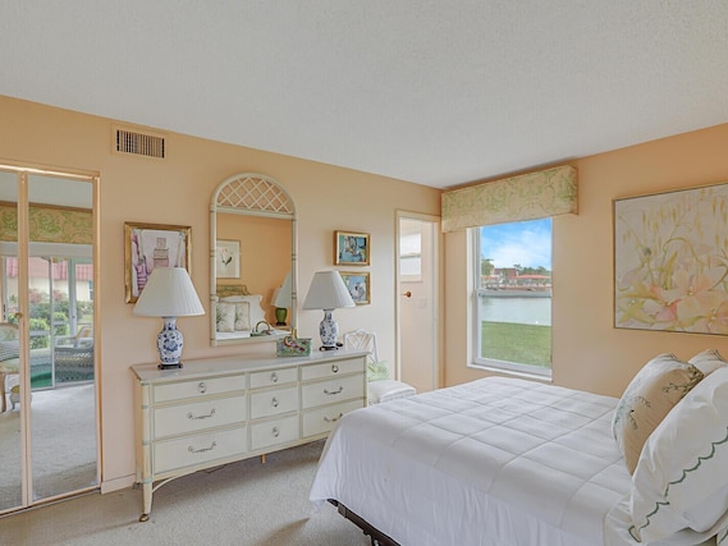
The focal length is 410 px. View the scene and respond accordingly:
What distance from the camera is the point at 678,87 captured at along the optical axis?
230 centimetres

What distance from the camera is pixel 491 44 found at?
187 cm

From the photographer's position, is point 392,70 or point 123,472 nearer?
point 392,70

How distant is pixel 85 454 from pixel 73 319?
88cm

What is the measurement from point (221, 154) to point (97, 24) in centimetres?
144

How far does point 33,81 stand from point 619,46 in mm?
2934

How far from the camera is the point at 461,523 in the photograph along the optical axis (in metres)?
1.59

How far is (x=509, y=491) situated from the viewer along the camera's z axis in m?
1.49

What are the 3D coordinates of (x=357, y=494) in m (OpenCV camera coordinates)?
(-0.03, 1.11, 2.06)

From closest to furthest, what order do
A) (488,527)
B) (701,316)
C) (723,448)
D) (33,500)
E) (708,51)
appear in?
1. (723,448)
2. (488,527)
3. (708,51)
4. (33,500)
5. (701,316)

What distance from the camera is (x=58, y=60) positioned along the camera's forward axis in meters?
1.95

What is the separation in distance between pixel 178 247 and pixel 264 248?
0.66 meters

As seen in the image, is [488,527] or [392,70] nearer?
[488,527]

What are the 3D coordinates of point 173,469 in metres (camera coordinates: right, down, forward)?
(-1.14, 1.18, 2.43)

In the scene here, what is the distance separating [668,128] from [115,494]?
4.45m

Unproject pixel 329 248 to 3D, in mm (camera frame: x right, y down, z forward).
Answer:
(-319, -222, 3742)

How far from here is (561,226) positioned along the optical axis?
3.70 meters

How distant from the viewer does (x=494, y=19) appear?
170 centimetres

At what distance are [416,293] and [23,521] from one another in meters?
3.83

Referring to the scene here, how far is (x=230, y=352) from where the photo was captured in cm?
313

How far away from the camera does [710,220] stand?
2860 millimetres

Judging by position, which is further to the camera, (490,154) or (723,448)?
(490,154)

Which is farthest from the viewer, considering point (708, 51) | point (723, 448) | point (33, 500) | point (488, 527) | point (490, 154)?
point (490, 154)
